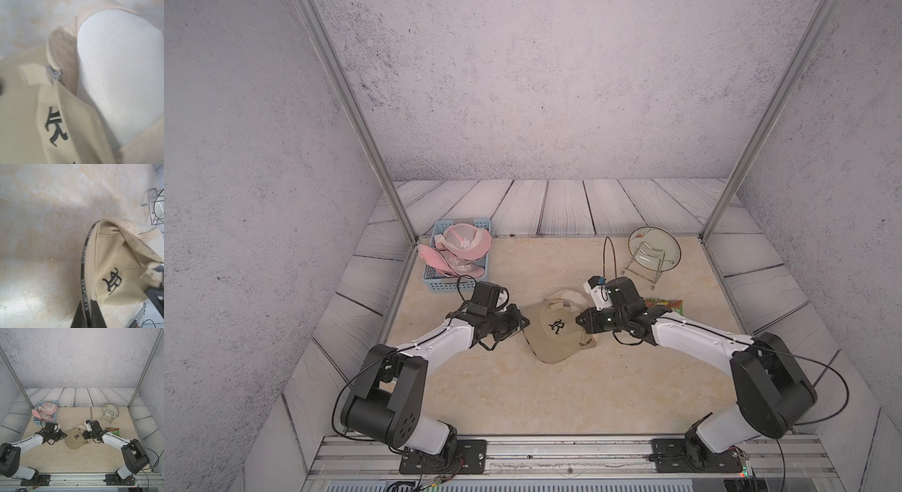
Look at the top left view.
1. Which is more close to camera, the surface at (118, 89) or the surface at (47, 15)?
surface at (118, 89)
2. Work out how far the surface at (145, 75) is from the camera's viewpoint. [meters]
0.093
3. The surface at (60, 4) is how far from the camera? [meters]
0.260
